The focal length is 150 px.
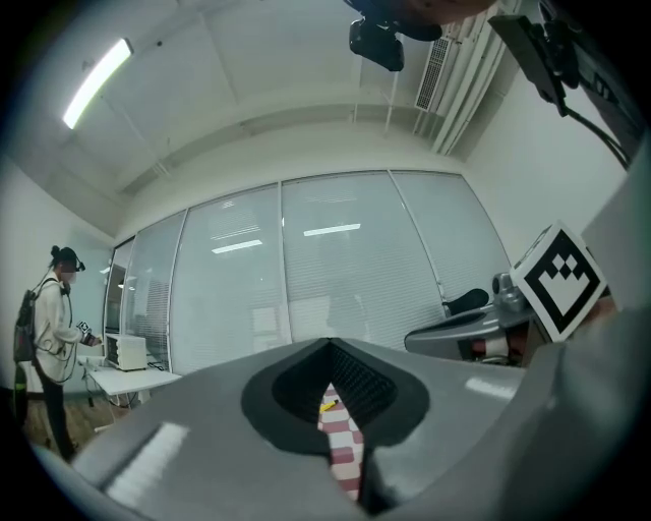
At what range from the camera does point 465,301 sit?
0.728 meters

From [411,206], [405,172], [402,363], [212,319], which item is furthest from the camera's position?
[405,172]

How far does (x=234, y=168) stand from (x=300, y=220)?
1079 mm

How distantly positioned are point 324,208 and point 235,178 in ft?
3.276

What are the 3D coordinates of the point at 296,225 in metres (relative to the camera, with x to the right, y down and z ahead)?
(-0.225, -0.265, 1.092)

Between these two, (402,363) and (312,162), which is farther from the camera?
(312,162)

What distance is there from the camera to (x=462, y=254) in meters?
0.980

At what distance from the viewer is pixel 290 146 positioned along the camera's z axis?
4.702ft

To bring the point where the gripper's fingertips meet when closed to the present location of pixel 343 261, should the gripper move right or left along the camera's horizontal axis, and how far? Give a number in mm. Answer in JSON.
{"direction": "right", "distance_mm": 96}

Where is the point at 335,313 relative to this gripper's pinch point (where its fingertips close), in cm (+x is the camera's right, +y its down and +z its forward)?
(3.8, 25.8, 77.2)

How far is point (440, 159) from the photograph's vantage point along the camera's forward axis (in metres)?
1.393

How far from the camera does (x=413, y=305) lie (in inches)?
34.51

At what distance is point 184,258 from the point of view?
1007 mm

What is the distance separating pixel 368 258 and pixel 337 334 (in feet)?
1.684

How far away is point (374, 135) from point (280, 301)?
2056 mm

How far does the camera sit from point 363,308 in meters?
0.886

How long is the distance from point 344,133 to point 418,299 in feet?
6.285

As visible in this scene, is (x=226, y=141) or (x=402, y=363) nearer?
(x=402, y=363)

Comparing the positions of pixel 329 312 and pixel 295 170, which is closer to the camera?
pixel 329 312

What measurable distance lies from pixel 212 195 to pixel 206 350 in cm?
134.5

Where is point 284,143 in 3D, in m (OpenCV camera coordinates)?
(-0.487, -1.334, 1.453)

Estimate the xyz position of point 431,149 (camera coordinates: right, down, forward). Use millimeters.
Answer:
(1289, -1392, 1421)

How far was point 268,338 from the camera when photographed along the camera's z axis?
2.726 ft

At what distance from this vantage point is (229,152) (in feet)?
4.841

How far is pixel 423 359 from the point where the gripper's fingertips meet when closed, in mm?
62

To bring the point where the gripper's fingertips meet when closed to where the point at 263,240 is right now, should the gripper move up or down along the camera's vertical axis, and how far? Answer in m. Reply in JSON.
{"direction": "up", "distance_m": 0.204}

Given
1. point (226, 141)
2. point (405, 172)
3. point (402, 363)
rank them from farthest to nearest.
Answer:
point (226, 141) → point (405, 172) → point (402, 363)
